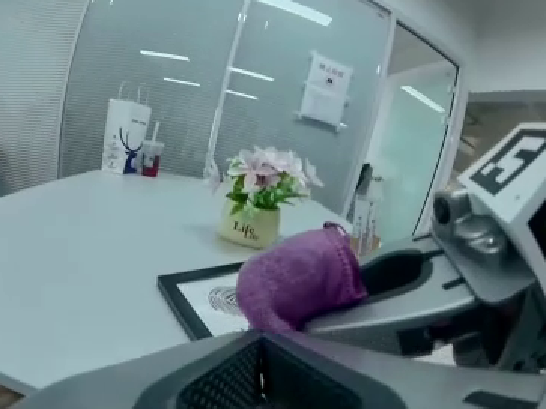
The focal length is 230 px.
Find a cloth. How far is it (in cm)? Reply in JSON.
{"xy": [309, 275], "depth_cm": 12.8}
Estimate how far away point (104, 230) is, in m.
0.350
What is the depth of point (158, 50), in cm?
124.8
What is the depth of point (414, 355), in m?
0.096
